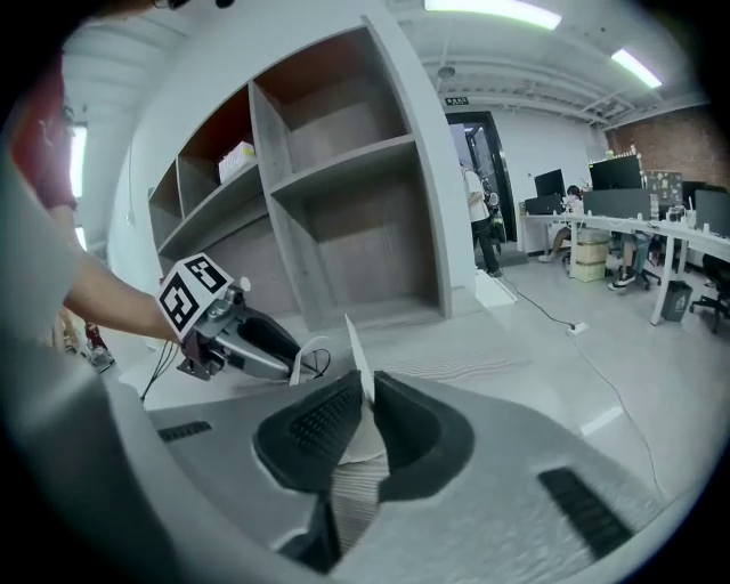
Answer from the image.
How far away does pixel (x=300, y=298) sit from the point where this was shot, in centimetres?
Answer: 30.6 centimetres
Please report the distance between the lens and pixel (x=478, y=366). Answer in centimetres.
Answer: 15.6 centimetres
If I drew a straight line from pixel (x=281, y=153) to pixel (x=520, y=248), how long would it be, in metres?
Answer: 3.860 metres
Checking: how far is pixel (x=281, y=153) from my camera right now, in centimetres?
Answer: 28.2 centimetres
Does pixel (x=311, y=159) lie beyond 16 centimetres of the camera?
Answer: Yep
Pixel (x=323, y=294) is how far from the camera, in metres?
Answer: 0.396 metres
